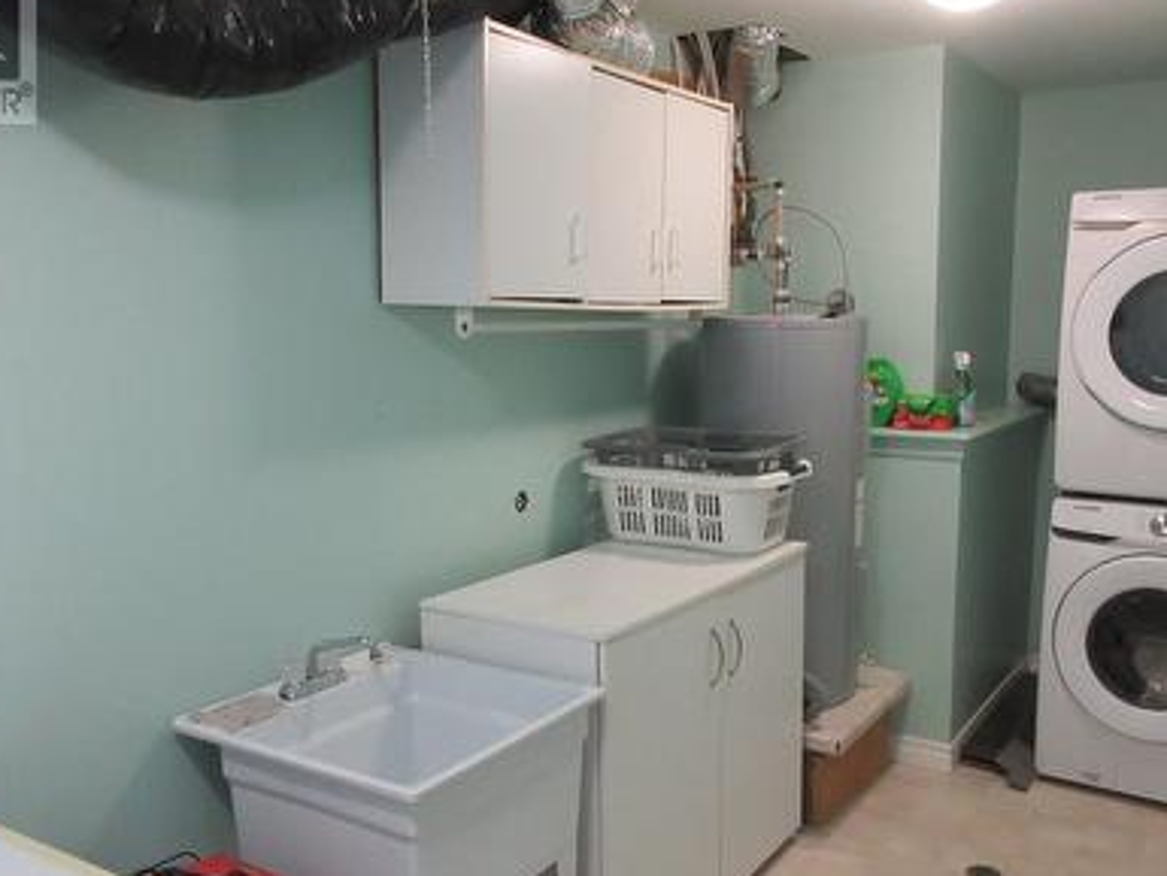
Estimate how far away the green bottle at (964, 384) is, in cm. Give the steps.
Endpoints: (962, 350), (968, 426)
True size ≈ 25.1 cm
Apparent size = √((968 − 962)² + (426 − 350)²) = 76 px
Focal length ≈ 1100 px
Distance = focal length × true size / apparent size = 1100 × 25.1 / 76 = 363.3 cm
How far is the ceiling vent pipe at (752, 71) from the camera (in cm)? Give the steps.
Endpoints: (756, 24), (755, 108)
True size ≈ 25.7 cm
Apparent size = √((756 − 755)² + (108 − 24)²) = 84 px
Distance = focal length × true size / apparent size = 1100 × 25.7 / 84 = 336.5 cm
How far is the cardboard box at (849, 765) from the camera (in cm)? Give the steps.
Endpoints: (891, 717), (806, 825)
True size ≈ 41.1 cm
Apparent size = √((891 − 806)² + (825 − 717)²) = 137 px
Distance = focal length × true size / apparent size = 1100 × 41.1 / 137 = 330.0 cm
